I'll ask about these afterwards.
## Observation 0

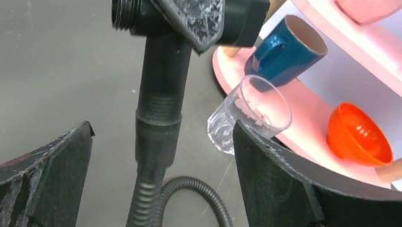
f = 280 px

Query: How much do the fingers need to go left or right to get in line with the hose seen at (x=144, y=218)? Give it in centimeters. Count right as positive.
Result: -1
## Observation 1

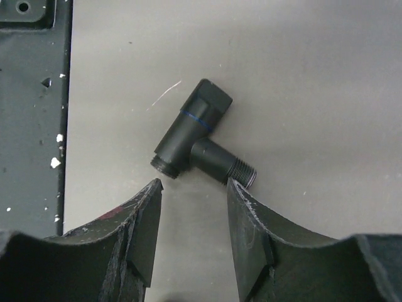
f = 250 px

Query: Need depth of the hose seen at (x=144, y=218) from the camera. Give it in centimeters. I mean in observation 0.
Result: 14
